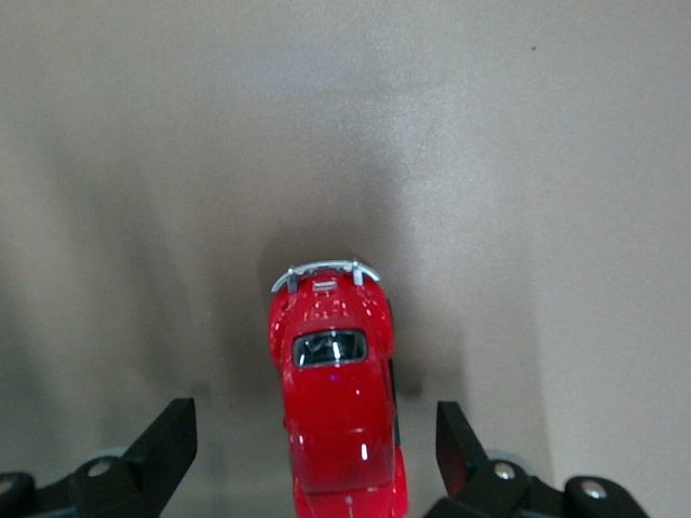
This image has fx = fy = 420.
1. what is distance of point x=455, y=308 to the camera
I need it in millimeters. Answer in JSON.
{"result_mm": 168}
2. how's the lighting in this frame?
Fairly dim and uneven, with soft shadows on the surface and a few bright glints.
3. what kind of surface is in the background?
plain, smooth grey-beige surface
4. Where along the depth axis is point x=482, y=489, counting from the camera in millimeters? Answer in JSON.
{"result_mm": 98}
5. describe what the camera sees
A red toy car with a silver bumper sits between two black gripper fingers on a plain greyish surface.
6. distance from camera to the red beetle toy at pixel x=336, y=416 in millimeters? Answer in JSON.
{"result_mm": 126}
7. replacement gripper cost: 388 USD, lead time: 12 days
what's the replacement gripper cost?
388 USD
